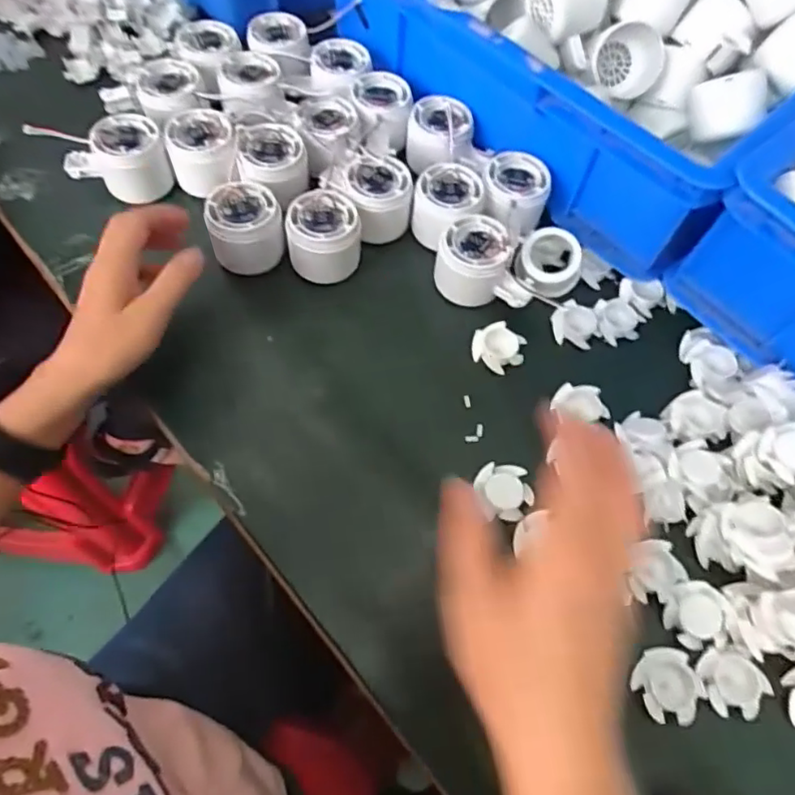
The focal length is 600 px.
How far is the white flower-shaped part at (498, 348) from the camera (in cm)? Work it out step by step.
Opposite edges: (471, 343), (526, 343)
True span ≈ 4.4 cm
Span in the image = 526 - 471 = 55 px
Distance = focal length × true span / span in the image = 600 × 4.4 / 55 = 48.0 cm
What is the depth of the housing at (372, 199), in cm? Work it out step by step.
Opposite edges: (373, 156), (373, 245)
True span ≈ 7.6 cm
Span in the image = 245 - 156 = 89 px
Distance = focal length × true span / span in the image = 600 × 7.6 / 89 = 51.2 cm
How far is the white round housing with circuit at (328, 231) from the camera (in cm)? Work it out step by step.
Opposite edges: (323, 188), (323, 285)
True span ≈ 7.9 cm
Span in the image = 285 - 188 = 97 px
Distance = focal length × true span / span in the image = 600 × 7.9 / 97 = 48.9 cm
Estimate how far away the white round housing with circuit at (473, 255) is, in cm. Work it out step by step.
Opposite edges: (473, 214), (473, 307)
True span ≈ 7.6 cm
Span in the image = 307 - 214 = 93 px
Distance = focal length × true span / span in the image = 600 × 7.6 / 93 = 49.0 cm
